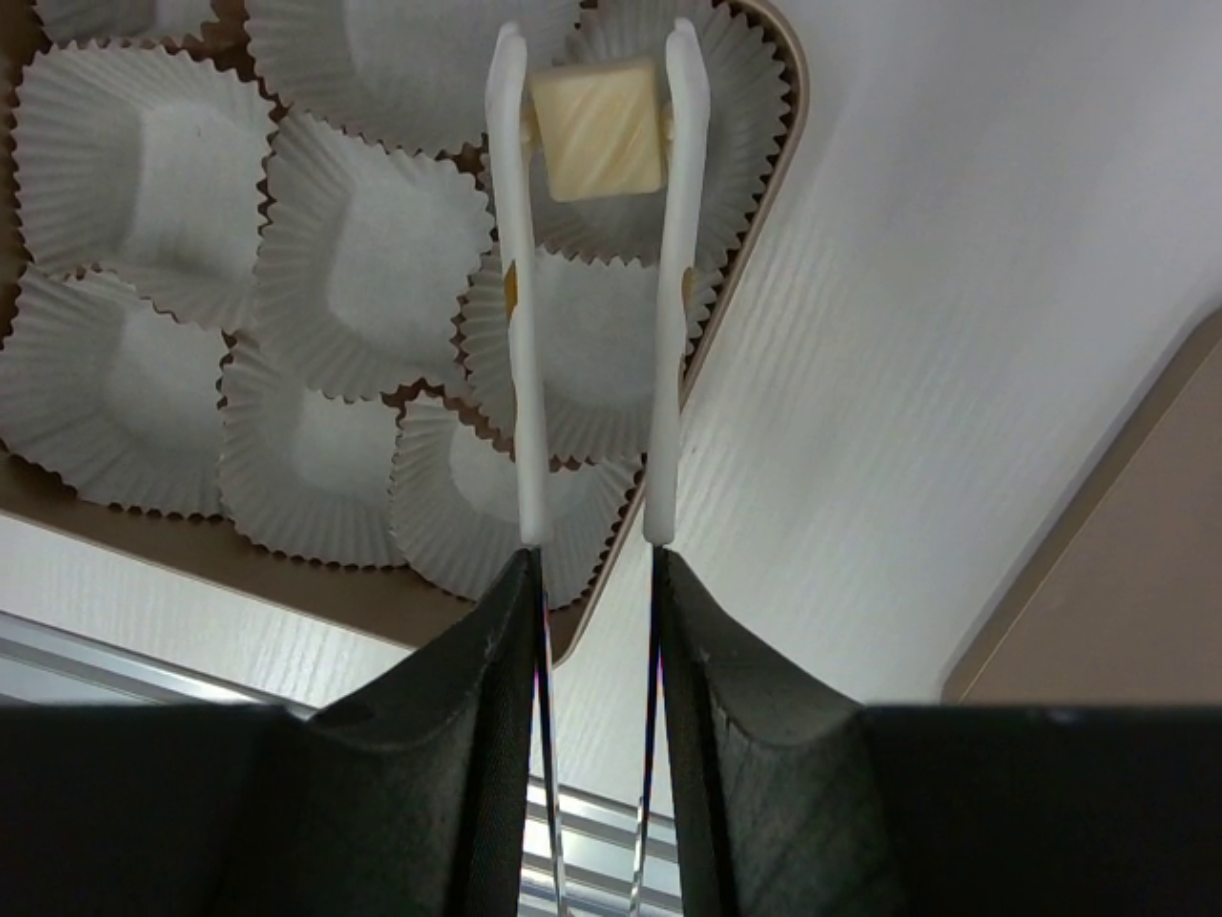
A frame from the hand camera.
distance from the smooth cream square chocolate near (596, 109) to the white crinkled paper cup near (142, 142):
6.2 inches
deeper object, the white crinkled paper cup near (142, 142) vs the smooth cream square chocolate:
the white crinkled paper cup
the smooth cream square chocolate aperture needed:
0.9 inches
